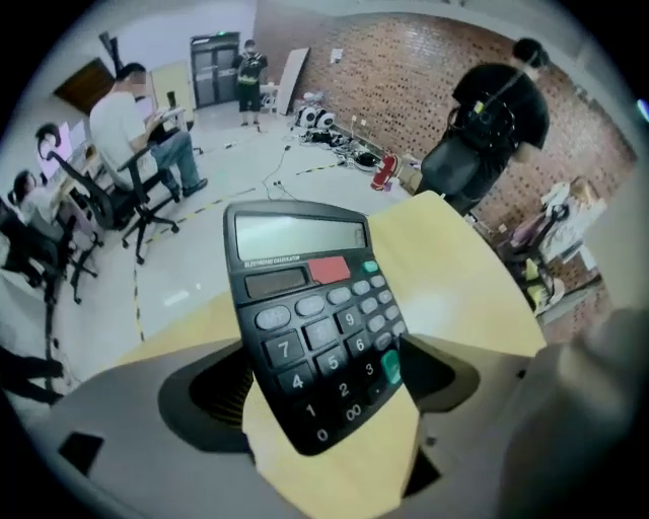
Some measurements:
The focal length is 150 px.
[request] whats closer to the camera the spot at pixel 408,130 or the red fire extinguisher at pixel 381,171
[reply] The red fire extinguisher at pixel 381,171
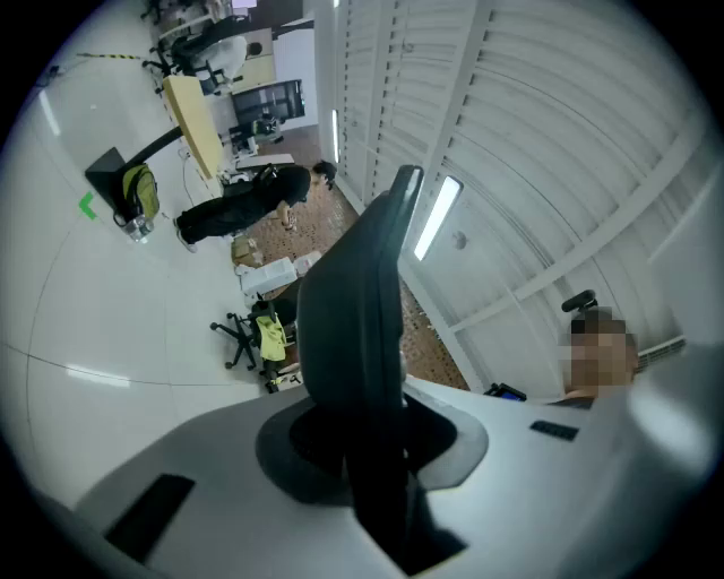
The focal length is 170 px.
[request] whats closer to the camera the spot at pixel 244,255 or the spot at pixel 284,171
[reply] The spot at pixel 284,171
